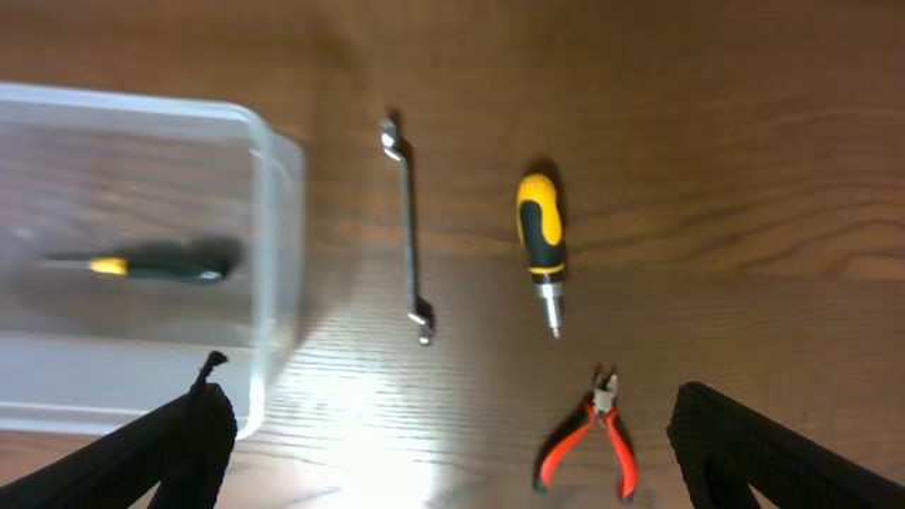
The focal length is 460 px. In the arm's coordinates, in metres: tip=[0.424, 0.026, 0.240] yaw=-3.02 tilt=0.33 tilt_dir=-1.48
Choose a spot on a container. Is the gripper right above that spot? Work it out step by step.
Container: at (133, 170)
Going straight down, the gripper lands at: (446, 266)
Gap right in the picture ≈ -0.230 m
Gap up in the picture ≈ 0.070 m
Picture right, in the arm's axes = (cos(yaw), sin(yaw)) = (cos(-3.02), sin(-3.02)) = (-0.993, -0.121)
Picture up, in the arm's axes = (-sin(yaw), cos(yaw)) = (0.121, -0.993)
Move = gap right * picture right + gap up * picture up = -0.230 * (-0.993, -0.121) + 0.070 * (0.121, -0.993) = (0.237, -0.042) m
Goal = tip + move = (0.424, 0.026) + (0.237, -0.042) = (0.661, -0.016) m
Distance to move = sqrt(0.237^2 + (-0.042)^2) = 0.241 m
Lined up (within 0.02 m)? 0.241 >= 0.02, so no
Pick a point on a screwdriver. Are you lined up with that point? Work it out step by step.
Screwdriver: at (539, 221)
Going straight down, the gripper lands at: (446, 266)
Gap right in the picture ≈ 0.063 m
Gap up in the picture ≈ 0.035 m
Picture right, in the arm's axes = (cos(yaw), sin(yaw)) = (cos(-3.02), sin(-3.02)) = (-0.993, -0.121)
Picture up, in the arm's axes = (-sin(yaw), cos(yaw)) = (0.121, -0.993)
Move = gap right * picture right + gap up * picture up = 0.063 * (-0.993, -0.121) + 0.035 * (0.121, -0.993) = (-0.058, -0.042) m
Goal = tip + move = (0.424, 0.026) + (-0.058, -0.042) = (0.366, -0.016) m
Distance to move = sqrt((-0.058)^2 + (-0.042)^2) = 0.072 m
Lined up (within 0.02 m)? 0.072 >= 0.02, so no
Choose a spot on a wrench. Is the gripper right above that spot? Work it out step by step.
Wrench: at (390, 140)
Going straight down, the gripper lands at: (446, 266)
Gap right in the picture ≈ -0.040 m
Gap up in the picture ≈ 0.092 m
Picture right, in the arm's axes = (cos(yaw), sin(yaw)) = (cos(-3.02), sin(-3.02)) = (-0.993, -0.121)
Picture up, in the arm's axes = (-sin(yaw), cos(yaw)) = (0.121, -0.993)
Move = gap right * picture right + gap up * picture up = -0.040 * (-0.993, -0.121) + 0.092 * (0.121, -0.993) = (0.051, -0.087) m
Goal = tip + move = (0.424, 0.026) + (0.051, -0.087) = (0.475, -0.061) m
Distance to move = sqrt(0.051^2 + (-0.087)^2) = 0.101 m
Lined up (within 0.02 m)? 0.101 >= 0.02, so no
